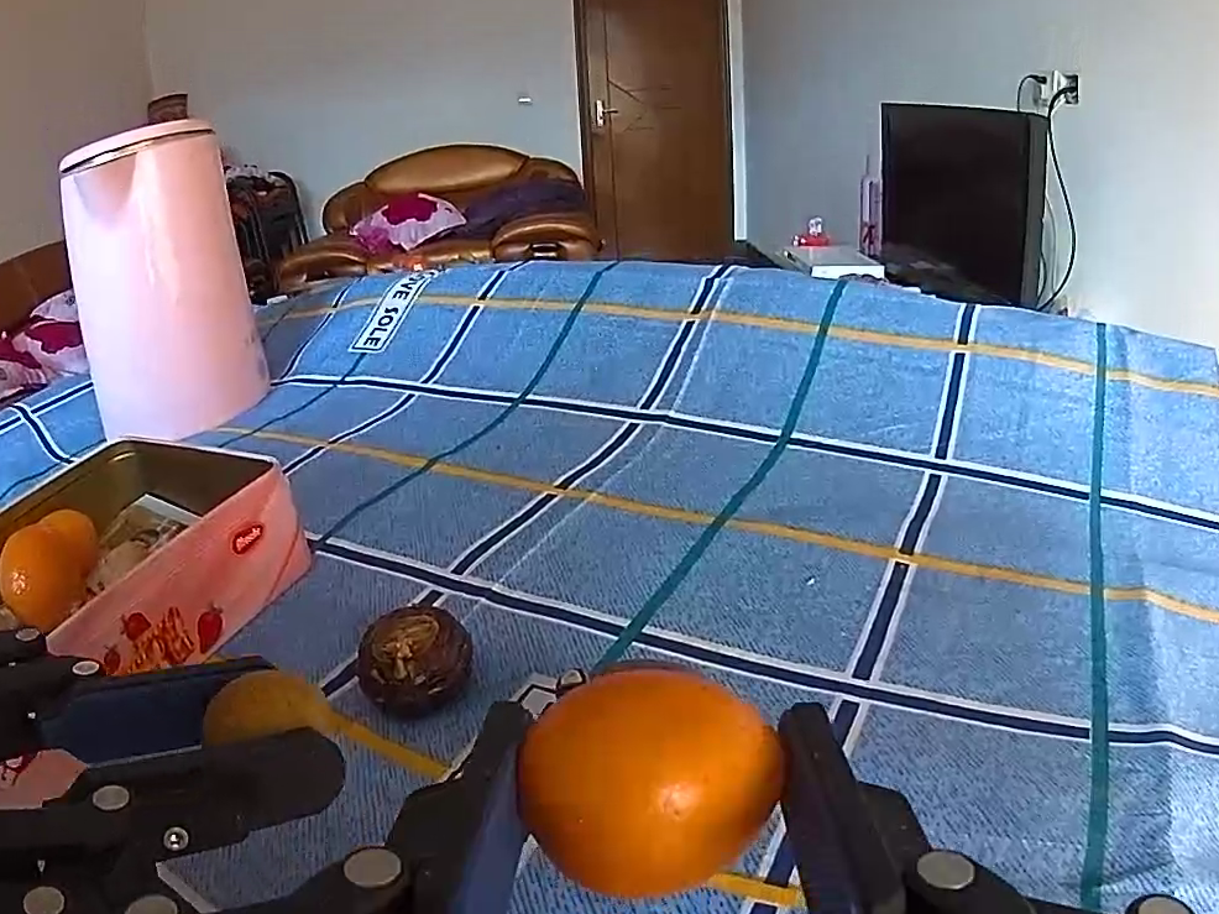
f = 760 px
Input: I need the width of the orange at (652, 777). I need it in mm.
Output: 35 mm.
Input: From this vantage point, how far off is the orange at (652, 777)? I need it in mm.
Output: 96 mm.
